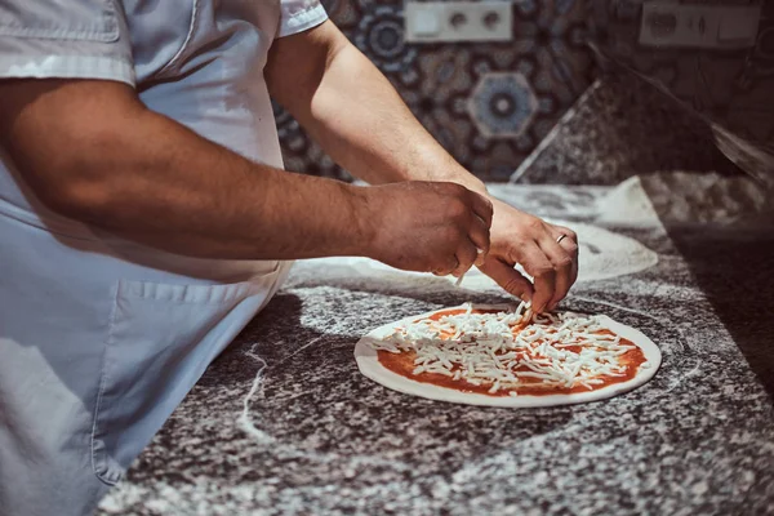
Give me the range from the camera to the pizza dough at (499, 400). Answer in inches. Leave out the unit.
45.1
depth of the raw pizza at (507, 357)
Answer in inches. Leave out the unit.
49.1
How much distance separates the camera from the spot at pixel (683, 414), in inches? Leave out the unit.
44.5
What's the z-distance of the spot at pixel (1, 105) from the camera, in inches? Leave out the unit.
40.4
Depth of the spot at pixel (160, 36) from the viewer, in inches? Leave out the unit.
44.9
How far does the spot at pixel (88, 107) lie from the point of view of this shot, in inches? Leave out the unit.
40.3
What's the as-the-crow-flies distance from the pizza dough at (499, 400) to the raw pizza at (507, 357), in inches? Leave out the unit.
4.3
